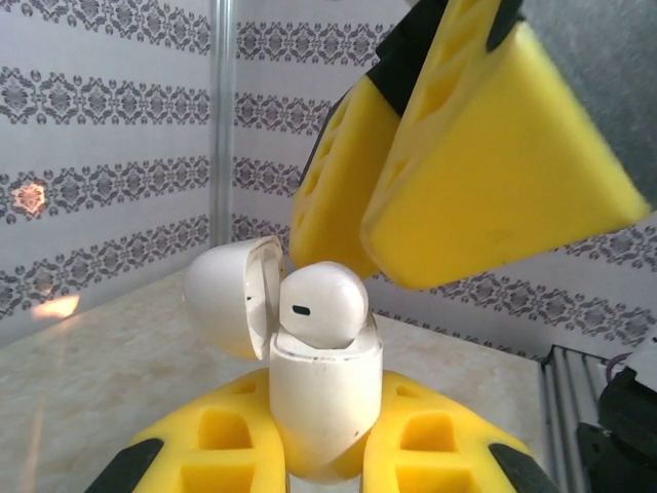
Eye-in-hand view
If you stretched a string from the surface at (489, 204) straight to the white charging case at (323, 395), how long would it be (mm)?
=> ~39 mm
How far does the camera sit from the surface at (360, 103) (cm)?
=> ~11.5 cm
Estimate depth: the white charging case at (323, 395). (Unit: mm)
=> ~65 mm
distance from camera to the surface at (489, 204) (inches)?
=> ~2.4 in
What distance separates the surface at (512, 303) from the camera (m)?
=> ~0.726 m
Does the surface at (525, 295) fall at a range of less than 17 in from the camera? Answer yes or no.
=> No
